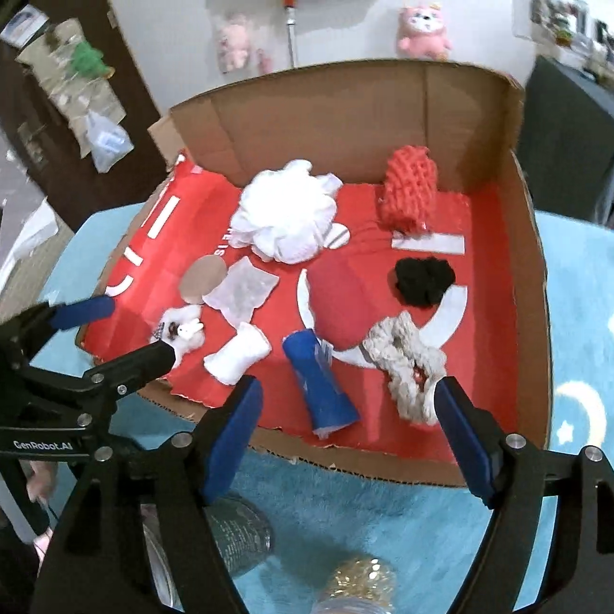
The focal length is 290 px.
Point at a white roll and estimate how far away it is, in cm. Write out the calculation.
Location: (249, 345)
Opposite edges: (226, 342), (249, 367)
Span in pixels = √((249 - 226)² + (367 - 342)²) = 34 px
Physical span ≈ 2.4 cm
Distance from the camera = focal length × physical span / span in pixels = 290 × 2.4 / 34 = 20.5 cm
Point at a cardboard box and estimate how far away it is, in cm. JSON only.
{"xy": [342, 117], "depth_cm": 23.2}
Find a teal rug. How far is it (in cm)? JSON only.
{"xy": [310, 537], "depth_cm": 14.9}
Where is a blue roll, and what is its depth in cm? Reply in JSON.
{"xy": [331, 409], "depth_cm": 17.3}
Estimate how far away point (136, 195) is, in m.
1.194
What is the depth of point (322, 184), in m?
0.231
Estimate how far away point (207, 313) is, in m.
0.245
